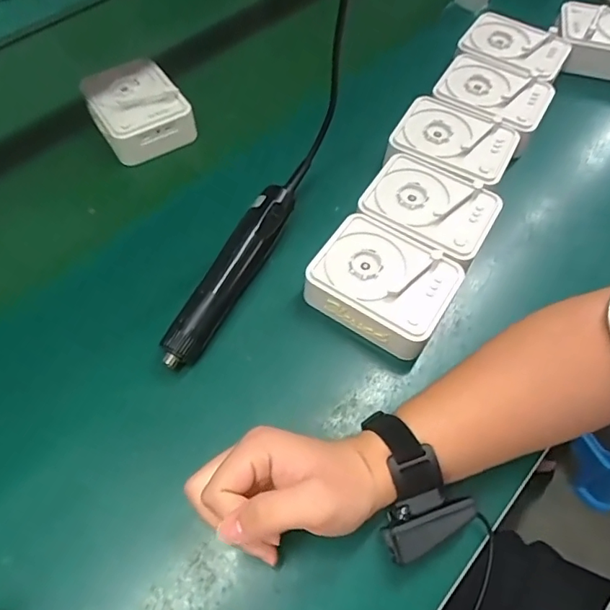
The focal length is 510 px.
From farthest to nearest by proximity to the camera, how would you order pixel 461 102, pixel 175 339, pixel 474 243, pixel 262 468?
pixel 461 102, pixel 474 243, pixel 175 339, pixel 262 468

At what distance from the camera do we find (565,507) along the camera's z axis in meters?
1.091

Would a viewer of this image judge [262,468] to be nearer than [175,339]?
Yes

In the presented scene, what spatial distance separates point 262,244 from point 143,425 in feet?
0.661

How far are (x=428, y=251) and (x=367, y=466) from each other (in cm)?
21.6

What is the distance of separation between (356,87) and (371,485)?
63.9 centimetres

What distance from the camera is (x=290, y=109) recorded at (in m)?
0.622

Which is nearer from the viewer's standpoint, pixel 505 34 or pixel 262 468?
pixel 262 468

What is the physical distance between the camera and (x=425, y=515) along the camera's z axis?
0.369 m

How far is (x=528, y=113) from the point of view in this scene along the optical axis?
0.577 metres

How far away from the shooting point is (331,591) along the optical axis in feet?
1.234

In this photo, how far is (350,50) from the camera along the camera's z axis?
766 mm

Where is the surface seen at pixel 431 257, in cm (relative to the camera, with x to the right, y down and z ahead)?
(11.7, -4.4, 46.8)

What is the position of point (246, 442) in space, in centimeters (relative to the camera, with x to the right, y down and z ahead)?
(-4.0, 9.2, 34.0)

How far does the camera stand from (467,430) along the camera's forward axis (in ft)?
1.238

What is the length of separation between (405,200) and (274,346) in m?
0.197

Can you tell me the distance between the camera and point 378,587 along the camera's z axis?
0.378 metres

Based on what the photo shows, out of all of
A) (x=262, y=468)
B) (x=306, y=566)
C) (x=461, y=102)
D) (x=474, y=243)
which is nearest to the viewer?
(x=262, y=468)

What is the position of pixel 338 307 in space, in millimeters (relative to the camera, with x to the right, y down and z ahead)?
(31, 2, 460)

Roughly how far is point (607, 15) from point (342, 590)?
0.753 meters

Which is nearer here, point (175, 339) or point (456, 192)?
point (175, 339)

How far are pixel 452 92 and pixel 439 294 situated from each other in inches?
10.94

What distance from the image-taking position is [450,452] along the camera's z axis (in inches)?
14.84
